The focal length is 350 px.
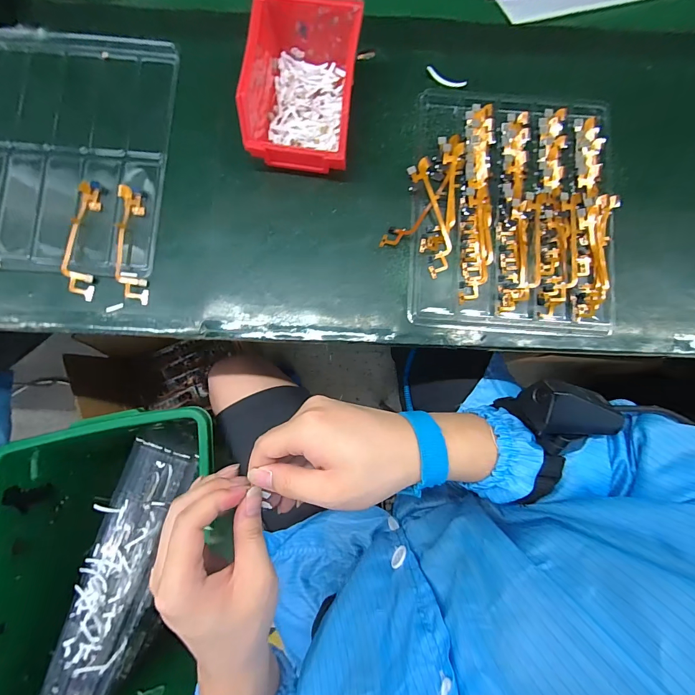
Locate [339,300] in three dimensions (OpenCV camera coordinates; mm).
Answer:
(-8, -51, 378)

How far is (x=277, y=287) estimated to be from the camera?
380 millimetres

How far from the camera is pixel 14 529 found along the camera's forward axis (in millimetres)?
500

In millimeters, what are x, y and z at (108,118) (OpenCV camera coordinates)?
(-274, -262, 405)

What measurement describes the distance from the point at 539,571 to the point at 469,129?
43.3cm

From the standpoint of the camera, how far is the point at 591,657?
0.157 metres

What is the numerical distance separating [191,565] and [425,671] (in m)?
0.151

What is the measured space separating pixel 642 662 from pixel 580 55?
0.582 meters

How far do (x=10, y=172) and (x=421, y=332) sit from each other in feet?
1.609

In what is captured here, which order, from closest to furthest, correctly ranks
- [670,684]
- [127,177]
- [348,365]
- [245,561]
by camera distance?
[670,684]
[245,561]
[127,177]
[348,365]

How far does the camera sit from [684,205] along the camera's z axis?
0.437 m

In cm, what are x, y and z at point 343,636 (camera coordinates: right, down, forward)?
(-0.3, 22.1, 25.9)

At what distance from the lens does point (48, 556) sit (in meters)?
0.553

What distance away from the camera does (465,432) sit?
9.49 inches

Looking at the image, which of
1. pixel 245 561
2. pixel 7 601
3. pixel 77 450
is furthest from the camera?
pixel 77 450

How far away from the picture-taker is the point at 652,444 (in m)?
0.245

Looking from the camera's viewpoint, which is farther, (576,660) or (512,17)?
(512,17)

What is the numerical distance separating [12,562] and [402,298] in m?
0.665

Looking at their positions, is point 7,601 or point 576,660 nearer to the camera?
point 576,660

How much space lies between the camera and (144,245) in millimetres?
384

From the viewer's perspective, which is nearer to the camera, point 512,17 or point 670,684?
point 670,684

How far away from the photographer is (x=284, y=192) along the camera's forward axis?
395mm

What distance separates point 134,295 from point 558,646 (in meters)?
0.441
